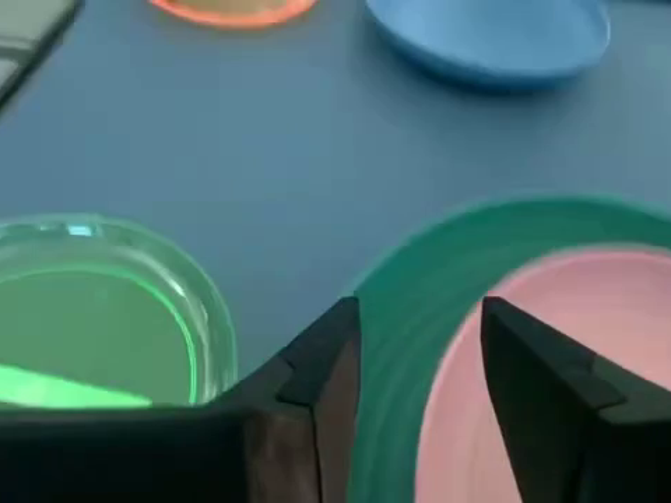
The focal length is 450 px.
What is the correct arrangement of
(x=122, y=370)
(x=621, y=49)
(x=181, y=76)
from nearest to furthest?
(x=122, y=370)
(x=181, y=76)
(x=621, y=49)

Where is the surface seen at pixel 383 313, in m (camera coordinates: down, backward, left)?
(0.023, -0.169, -0.018)

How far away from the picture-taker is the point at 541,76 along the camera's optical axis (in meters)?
0.30

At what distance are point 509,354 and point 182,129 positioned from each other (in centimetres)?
24.1

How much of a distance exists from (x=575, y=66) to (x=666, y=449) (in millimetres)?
335

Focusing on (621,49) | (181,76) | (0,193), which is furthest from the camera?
(621,49)

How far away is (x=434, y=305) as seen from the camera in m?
0.18

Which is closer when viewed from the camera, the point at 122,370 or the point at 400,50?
the point at 122,370

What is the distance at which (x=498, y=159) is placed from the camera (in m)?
0.28

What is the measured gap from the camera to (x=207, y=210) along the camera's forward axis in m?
0.24

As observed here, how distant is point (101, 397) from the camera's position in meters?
0.18

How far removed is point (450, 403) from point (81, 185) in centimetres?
20.8

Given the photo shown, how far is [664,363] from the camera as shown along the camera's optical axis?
0.546ft

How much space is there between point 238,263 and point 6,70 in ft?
0.68

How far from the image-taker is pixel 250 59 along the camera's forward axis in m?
0.32

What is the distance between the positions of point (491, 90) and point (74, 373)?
302 mm

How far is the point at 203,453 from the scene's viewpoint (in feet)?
0.12

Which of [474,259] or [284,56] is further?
[284,56]

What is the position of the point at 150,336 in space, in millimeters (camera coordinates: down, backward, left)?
(35, -192, 75)

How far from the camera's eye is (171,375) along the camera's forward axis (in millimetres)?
183

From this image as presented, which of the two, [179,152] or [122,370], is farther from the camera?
[179,152]

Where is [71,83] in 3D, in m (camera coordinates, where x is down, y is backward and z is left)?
(-0.102, -0.290, 0.159)

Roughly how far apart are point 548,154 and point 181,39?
0.26m
